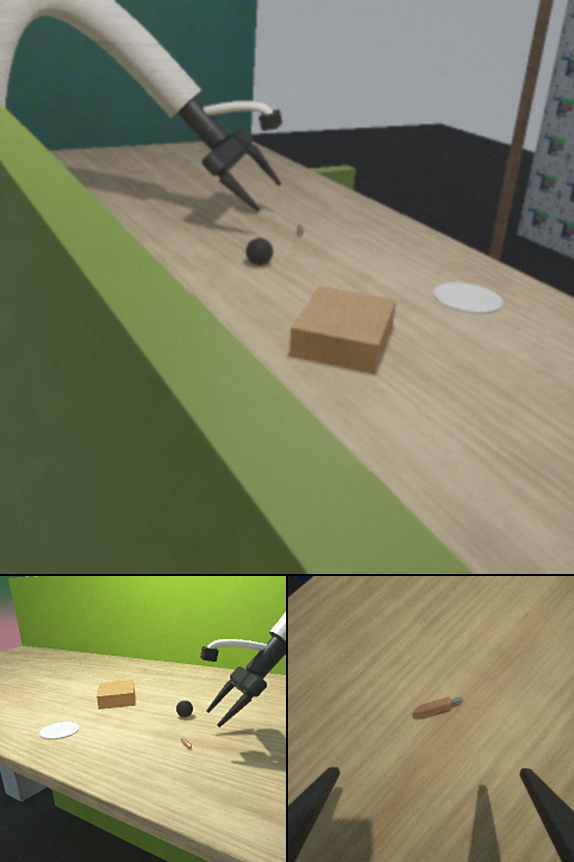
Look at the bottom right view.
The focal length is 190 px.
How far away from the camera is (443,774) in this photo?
0.158 metres

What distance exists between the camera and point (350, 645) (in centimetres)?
20.1

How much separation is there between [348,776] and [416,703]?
88 millimetres

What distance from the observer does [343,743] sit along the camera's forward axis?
0.175 metres

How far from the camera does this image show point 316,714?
185 mm

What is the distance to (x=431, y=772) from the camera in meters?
0.159

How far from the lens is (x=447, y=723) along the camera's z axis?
0.168 m

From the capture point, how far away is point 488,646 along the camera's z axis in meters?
0.182

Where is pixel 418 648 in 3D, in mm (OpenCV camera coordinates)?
(-13, -71, 191)

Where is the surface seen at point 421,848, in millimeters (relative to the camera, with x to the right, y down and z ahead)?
(-7, 100, 146)

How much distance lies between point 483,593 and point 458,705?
0.126m

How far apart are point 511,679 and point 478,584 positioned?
115mm

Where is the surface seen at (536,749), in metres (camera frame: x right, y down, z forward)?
(0.086, 0.025, 0.154)

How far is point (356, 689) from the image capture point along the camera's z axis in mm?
187

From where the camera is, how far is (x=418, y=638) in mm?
194

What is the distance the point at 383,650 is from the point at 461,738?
120 millimetres

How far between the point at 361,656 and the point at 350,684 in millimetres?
32

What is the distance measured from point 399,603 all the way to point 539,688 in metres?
0.169
